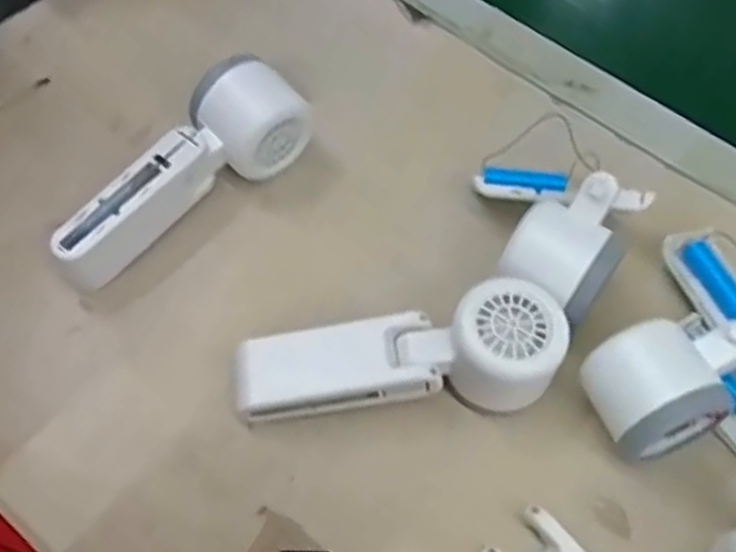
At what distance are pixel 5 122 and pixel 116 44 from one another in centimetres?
8.7

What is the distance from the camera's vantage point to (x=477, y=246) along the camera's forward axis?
461 mm

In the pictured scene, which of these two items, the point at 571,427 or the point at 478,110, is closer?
the point at 571,427

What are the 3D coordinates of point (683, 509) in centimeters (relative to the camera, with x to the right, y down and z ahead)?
(15.8, 11.7, 39.4)

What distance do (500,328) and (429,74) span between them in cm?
20.3

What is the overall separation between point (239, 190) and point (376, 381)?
15.3cm

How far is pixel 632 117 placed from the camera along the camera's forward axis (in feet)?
1.695

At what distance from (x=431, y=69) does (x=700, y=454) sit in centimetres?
28.5

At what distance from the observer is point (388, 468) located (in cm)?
40.4

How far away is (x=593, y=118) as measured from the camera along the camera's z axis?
51.0 cm

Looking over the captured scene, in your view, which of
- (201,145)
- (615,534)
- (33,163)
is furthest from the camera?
(33,163)

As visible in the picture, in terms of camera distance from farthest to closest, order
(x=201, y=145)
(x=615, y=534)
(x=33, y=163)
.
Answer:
(x=33, y=163)
(x=201, y=145)
(x=615, y=534)

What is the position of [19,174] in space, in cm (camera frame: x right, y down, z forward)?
(-21.2, -6.2, 48.0)

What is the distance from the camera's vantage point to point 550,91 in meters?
0.518

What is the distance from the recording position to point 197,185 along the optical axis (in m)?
0.456

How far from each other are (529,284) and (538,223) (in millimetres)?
35

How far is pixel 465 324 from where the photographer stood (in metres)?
0.394

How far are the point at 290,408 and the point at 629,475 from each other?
17.7cm

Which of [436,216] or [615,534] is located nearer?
[615,534]

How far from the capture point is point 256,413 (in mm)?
401

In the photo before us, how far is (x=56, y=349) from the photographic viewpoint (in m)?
0.424

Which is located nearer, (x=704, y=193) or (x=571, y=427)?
(x=571, y=427)

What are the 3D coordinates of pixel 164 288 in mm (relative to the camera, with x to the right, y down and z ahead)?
(-117, 7, 451)
